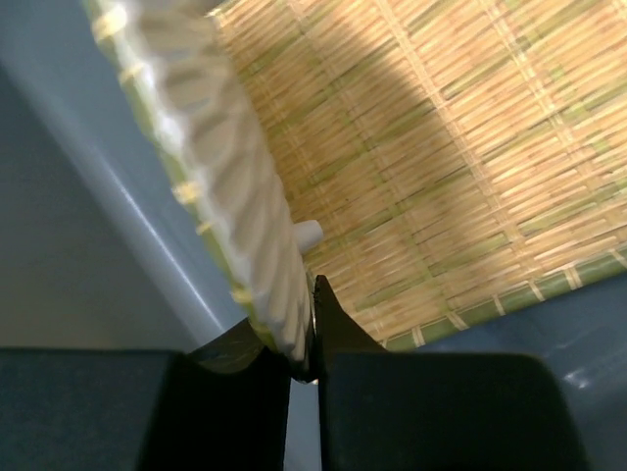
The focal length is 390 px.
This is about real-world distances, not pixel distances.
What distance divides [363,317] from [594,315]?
0.10m

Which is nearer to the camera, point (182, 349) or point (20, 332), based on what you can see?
point (20, 332)

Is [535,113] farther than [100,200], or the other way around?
[100,200]

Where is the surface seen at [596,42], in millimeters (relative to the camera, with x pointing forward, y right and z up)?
(150, 108, 75)

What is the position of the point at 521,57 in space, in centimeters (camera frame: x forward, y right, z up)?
(15.9, 8.3, 7.3)

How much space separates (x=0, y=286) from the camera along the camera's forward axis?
18.2 cm

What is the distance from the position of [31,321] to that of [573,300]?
0.816 feet

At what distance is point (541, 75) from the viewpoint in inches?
6.20

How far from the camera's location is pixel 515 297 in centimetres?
17.0

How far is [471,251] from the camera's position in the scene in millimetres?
173

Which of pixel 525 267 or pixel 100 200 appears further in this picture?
pixel 100 200

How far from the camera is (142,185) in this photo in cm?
24.5

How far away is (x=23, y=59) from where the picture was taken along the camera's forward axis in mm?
268

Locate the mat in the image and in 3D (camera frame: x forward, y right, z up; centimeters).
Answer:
(471, 147), at (16.9, 6.6, 3.7)

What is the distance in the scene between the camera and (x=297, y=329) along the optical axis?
0.09 m

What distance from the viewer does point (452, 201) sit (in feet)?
0.57

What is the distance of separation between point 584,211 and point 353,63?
0.395ft

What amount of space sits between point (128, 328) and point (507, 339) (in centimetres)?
19.7
